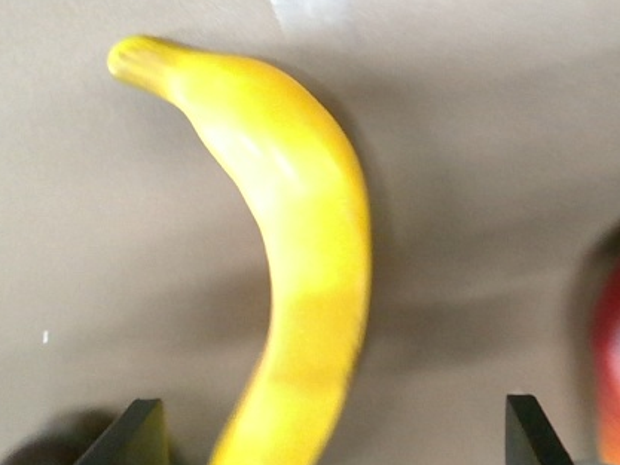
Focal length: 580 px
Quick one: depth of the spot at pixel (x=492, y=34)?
Its depth is about 0.18 m.
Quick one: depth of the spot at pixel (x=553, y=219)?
Its depth is about 0.21 m.
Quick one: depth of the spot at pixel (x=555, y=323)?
Its depth is about 0.22 m.
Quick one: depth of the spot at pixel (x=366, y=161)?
Its depth is about 0.20 m.
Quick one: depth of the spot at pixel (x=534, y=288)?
Its depth is about 0.22 m.
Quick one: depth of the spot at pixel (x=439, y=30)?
Its depth is about 0.19 m.
